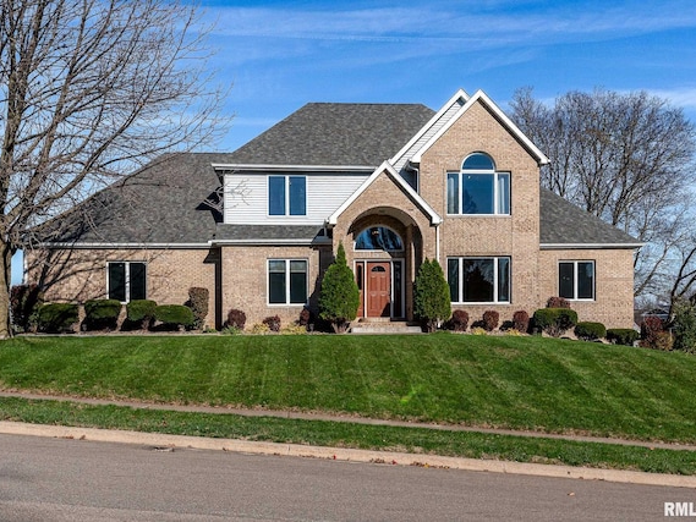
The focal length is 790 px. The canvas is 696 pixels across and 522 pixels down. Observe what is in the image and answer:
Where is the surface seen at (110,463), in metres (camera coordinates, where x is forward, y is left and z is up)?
(10.25, 3.08, -2.64)

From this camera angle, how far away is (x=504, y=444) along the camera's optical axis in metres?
13.3

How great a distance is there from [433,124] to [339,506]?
74.5 feet

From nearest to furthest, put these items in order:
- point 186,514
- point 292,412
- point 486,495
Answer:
point 186,514, point 486,495, point 292,412

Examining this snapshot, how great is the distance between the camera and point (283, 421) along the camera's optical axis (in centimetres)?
1455

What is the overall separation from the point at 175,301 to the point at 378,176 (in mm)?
8654

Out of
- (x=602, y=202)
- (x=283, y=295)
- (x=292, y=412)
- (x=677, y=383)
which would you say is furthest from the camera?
(x=602, y=202)

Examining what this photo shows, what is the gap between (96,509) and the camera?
7.88 m

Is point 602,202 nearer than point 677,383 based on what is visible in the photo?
No

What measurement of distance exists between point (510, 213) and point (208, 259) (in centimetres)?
1096

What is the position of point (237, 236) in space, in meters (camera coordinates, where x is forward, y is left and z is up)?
(28.13, 3.91, 0.87)

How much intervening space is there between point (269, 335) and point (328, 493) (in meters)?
14.2

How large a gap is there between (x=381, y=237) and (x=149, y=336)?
9.23 m

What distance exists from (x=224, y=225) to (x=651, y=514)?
21.6m

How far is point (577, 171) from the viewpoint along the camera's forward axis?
175 ft

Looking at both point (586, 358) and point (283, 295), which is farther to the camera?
point (283, 295)

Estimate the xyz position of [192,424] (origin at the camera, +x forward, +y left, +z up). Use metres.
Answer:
(13.53, 2.66, -2.80)

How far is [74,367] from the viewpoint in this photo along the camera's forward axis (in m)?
18.6

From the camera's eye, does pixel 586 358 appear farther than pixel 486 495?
Yes

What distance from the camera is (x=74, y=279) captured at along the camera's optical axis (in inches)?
1113

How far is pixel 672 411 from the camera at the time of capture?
17117mm

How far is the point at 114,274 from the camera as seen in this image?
2860 centimetres

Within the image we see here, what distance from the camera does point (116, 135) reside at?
1956cm
